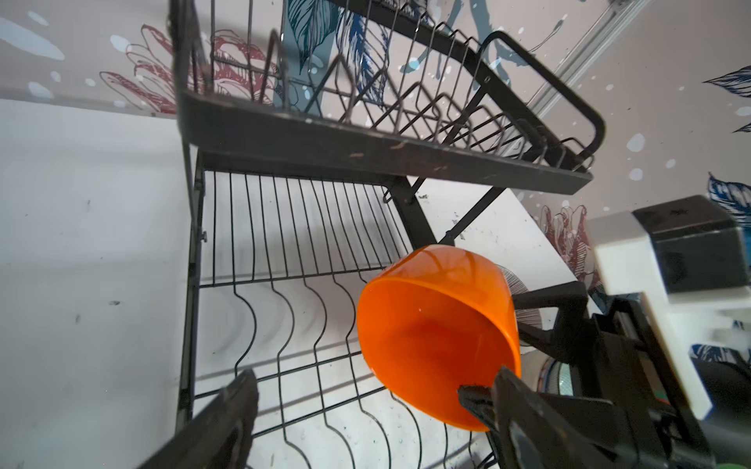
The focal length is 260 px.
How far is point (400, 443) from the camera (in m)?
0.27
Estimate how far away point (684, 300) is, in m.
0.11
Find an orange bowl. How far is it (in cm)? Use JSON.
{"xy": [455, 294], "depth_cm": 15.1}
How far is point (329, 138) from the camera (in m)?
0.10
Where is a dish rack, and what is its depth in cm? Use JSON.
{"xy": [306, 212], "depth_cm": 37.2}
